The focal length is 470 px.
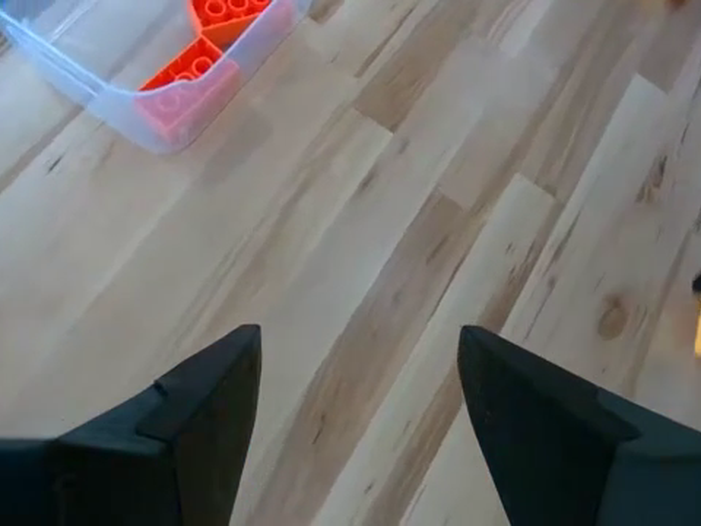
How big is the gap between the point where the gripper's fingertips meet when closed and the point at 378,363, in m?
0.18

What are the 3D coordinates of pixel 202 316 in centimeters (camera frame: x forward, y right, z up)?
(27.6, -8.8, -3.2)

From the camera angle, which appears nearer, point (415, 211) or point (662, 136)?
point (415, 211)

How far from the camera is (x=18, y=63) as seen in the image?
0.30 metres

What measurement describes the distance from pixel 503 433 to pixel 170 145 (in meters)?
0.27

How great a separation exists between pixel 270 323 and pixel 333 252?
6.1 centimetres

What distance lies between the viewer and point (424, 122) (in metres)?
0.34

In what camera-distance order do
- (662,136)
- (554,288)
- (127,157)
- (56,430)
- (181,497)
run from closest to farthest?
(181,497) < (56,430) < (127,157) < (554,288) < (662,136)

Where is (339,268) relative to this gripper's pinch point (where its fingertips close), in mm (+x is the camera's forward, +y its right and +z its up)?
(191, -11, 17)

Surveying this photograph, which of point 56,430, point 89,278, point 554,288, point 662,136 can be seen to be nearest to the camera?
point 56,430

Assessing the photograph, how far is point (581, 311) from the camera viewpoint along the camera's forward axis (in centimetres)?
32.7

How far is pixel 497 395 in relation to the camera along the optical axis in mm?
89

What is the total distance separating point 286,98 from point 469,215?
0.15m

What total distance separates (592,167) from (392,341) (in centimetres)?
20.5

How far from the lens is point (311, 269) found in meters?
0.30

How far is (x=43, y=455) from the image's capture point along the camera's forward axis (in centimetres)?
3.4

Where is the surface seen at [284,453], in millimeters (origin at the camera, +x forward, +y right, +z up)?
(266, -38, -108)

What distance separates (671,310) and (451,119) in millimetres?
204

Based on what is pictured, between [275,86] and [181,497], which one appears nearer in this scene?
[181,497]

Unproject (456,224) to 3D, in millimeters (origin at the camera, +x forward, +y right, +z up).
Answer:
(325, 71, 26)

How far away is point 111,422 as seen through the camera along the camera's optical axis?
6.0cm

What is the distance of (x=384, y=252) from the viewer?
1.017 feet

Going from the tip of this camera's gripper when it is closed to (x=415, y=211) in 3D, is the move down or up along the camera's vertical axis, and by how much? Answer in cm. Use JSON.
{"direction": "up", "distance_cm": 5.5}

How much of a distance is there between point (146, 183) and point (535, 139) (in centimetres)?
27.5

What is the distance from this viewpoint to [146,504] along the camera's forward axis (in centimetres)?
5.0

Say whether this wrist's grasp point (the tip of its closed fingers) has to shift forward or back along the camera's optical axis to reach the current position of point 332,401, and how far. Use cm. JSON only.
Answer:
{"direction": "forward", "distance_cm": 16.9}

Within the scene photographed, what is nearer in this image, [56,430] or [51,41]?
[56,430]
